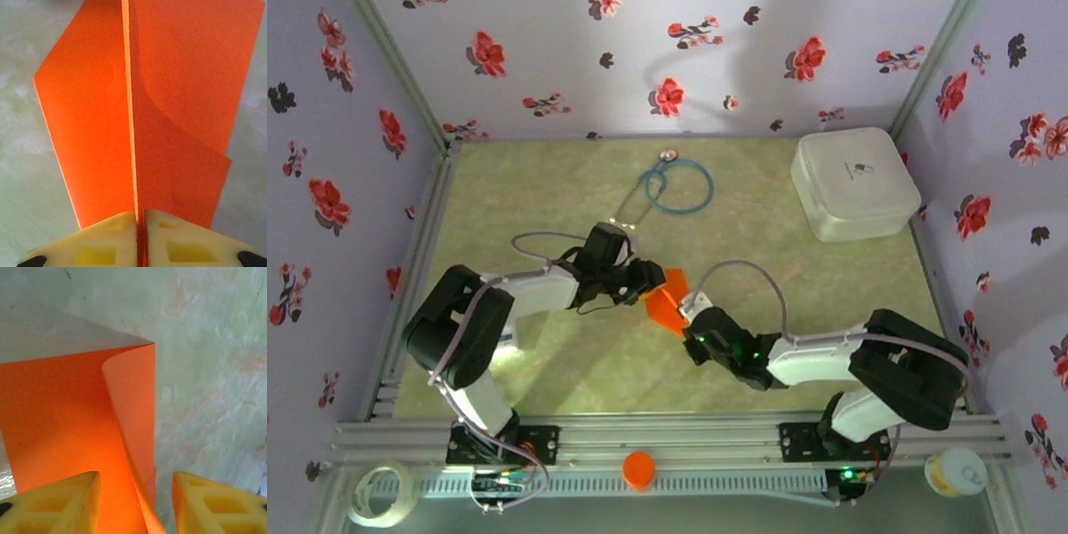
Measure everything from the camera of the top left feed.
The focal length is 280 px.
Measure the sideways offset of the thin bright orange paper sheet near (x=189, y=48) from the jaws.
0.025 m to the right or so.
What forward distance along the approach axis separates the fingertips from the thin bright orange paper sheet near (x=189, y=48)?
Something like 0.078 m.
